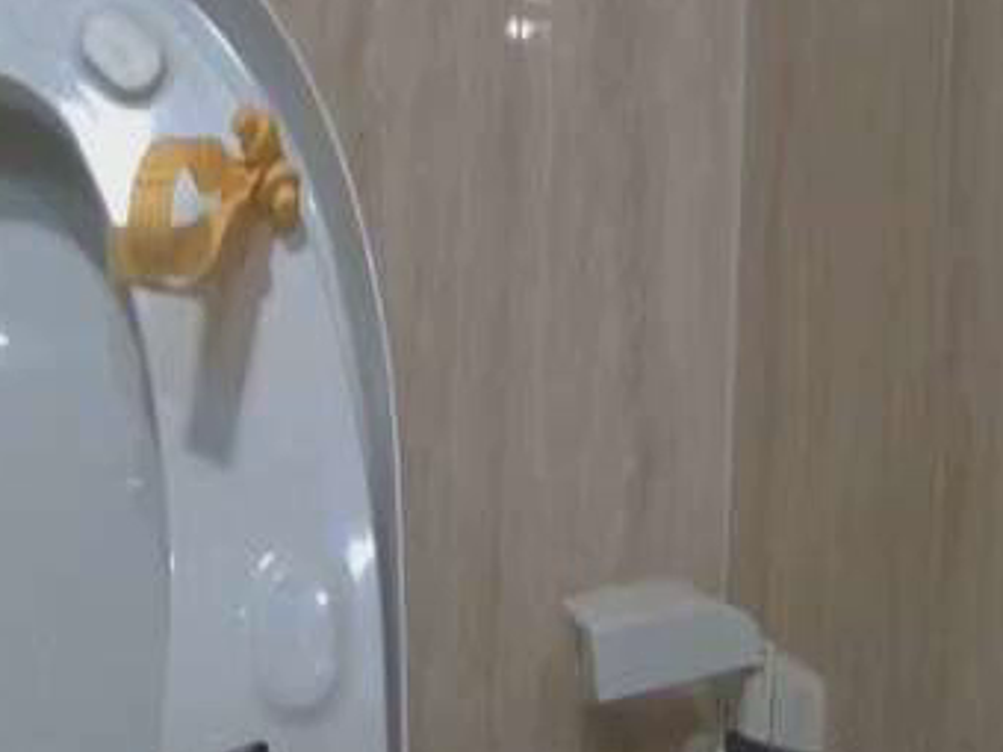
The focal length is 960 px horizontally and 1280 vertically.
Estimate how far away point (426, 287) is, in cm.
68.9
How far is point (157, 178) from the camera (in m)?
0.36
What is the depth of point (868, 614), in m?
0.62
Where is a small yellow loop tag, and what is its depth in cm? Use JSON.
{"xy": [157, 255], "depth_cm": 36.0}
